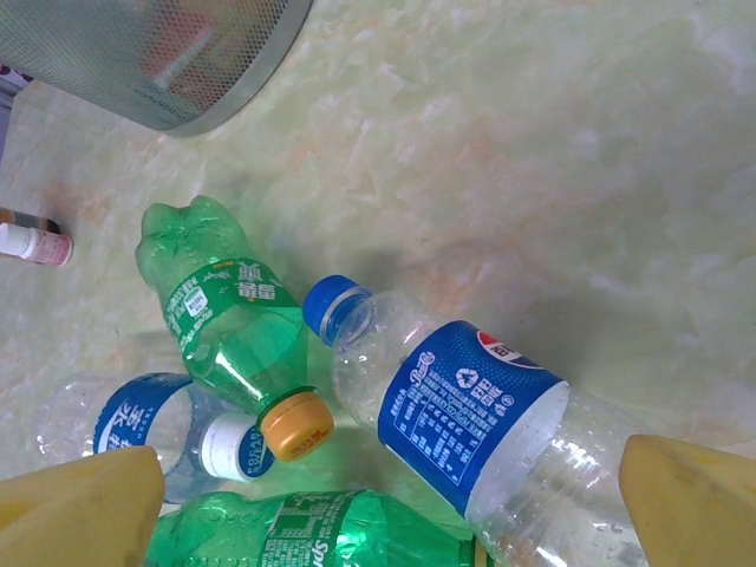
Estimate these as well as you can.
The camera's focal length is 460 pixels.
- Measuring in pixels up from the bottom edge of the photo, is the blue-capped bottle at (x=467, y=414) at a greater height than the green bottle at (x=230, y=320)?
- No.
- If the gripper was sweeping leftward in the camera view to line up with the green bottle at (x=230, y=320) and stopped now, which describes its error, stopped short or overshot?
- Stopped short.
- If a second camera were placed far out along the first camera's view direction, facing back at it, which object would it see as more distant, the green bottle at (x=230, y=320) or the blue-capped bottle at (x=467, y=414)?
- The blue-capped bottle.
- A gripper starting at the camera moves straight at a fixed speed. Which of the green bottle at (x=230, y=320) or the blue-capped bottle at (x=467, y=414) takes more time to reach?
- The green bottle.
- If the blue-capped bottle at (x=467, y=414) tows the green bottle at (x=230, y=320) behind it, which way is the pair heading in the image, right or left?
- Right.
